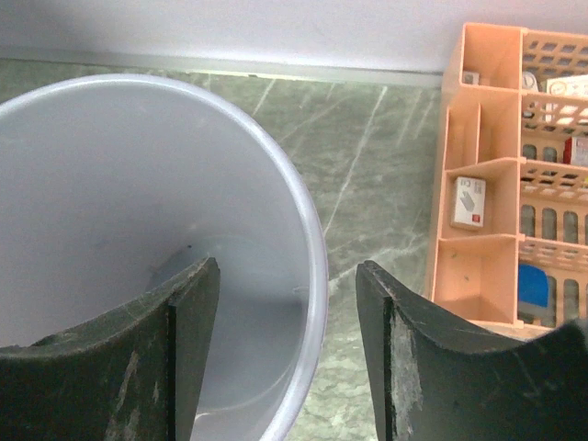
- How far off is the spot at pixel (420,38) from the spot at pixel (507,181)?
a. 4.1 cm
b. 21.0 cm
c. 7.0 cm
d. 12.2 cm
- b
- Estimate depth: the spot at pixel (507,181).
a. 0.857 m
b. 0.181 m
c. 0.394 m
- c
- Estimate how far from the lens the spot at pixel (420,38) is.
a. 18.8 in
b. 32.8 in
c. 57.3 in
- a
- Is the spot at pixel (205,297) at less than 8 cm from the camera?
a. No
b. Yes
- a
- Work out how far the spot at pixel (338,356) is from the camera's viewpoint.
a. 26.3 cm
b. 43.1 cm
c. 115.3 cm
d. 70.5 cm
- b
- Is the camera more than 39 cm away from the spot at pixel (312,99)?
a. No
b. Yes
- b
